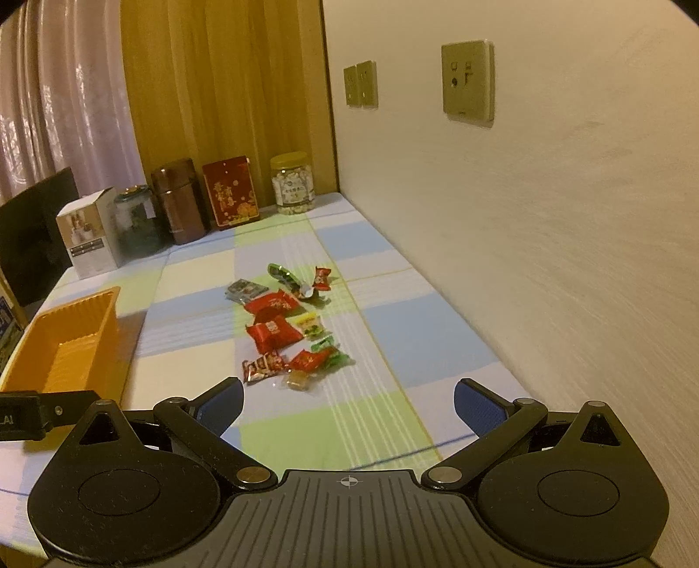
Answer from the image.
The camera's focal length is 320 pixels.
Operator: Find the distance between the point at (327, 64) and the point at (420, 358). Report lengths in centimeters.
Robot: 74 centimeters
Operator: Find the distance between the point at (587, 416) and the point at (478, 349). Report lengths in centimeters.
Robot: 31 centimeters
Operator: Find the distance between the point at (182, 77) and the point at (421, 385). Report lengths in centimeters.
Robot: 83 centimeters
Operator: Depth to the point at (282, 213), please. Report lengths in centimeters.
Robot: 77 centimeters
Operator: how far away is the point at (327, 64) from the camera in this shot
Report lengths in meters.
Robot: 0.66 meters
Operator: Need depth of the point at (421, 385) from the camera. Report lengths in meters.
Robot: 0.34 meters
